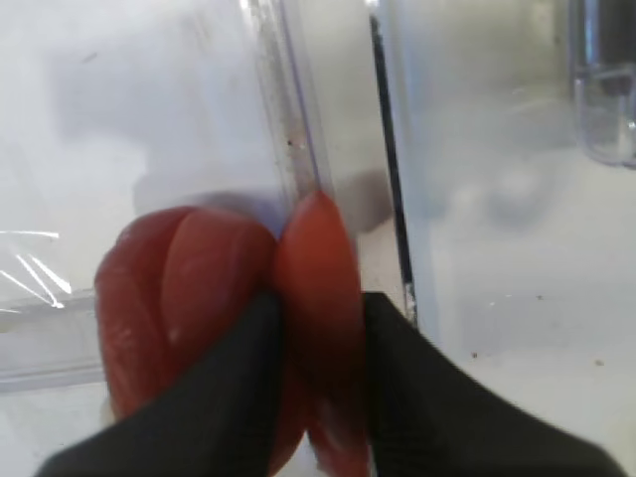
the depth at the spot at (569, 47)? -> I'd estimate 5.3 inches.
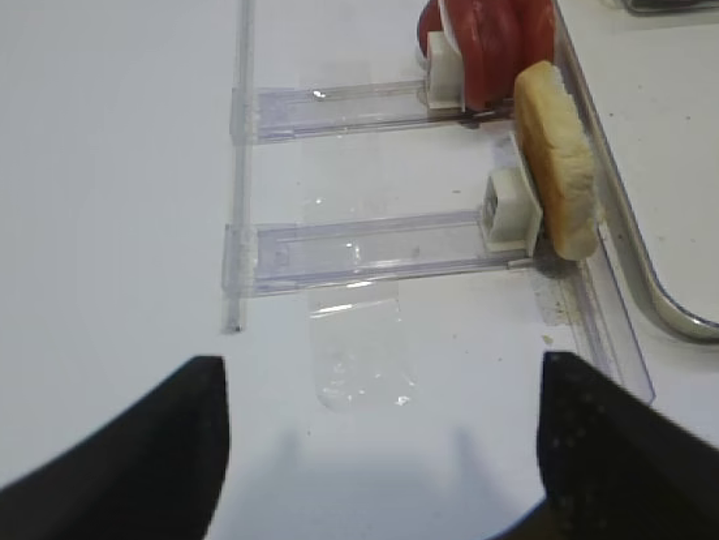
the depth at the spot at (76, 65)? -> I'd estimate 16.3 inches.
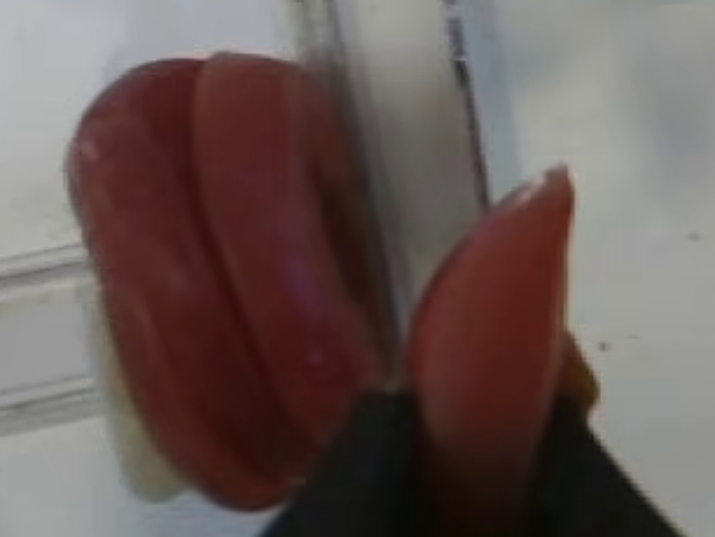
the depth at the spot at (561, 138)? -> I'd estimate 9.2 inches.
